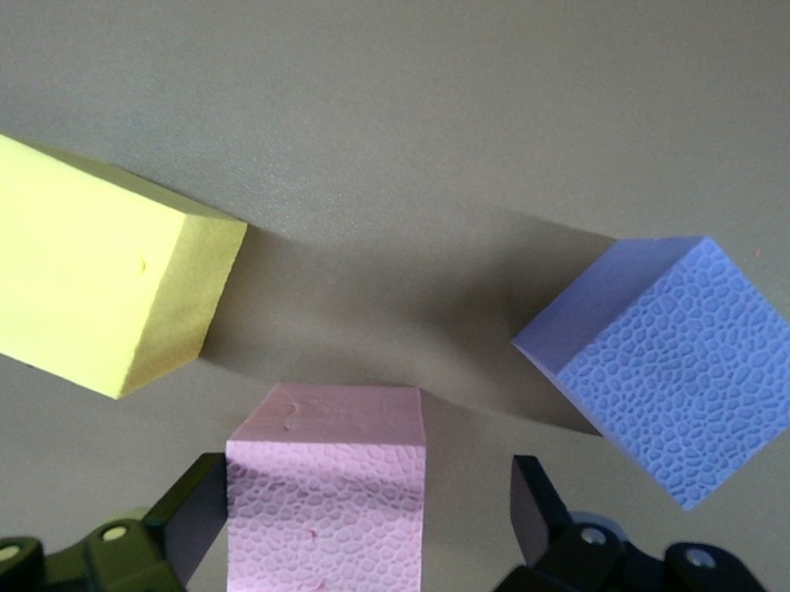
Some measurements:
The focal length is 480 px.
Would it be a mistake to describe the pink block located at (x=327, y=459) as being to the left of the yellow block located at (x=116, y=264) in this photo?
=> Yes.
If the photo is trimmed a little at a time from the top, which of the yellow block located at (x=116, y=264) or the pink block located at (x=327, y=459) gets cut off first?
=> The yellow block.
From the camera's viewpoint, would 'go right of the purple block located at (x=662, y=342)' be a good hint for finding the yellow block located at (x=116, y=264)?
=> No.
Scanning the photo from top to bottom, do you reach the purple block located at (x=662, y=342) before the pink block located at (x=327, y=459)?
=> Yes.
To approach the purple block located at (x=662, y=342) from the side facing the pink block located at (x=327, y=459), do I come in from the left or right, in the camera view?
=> Left.
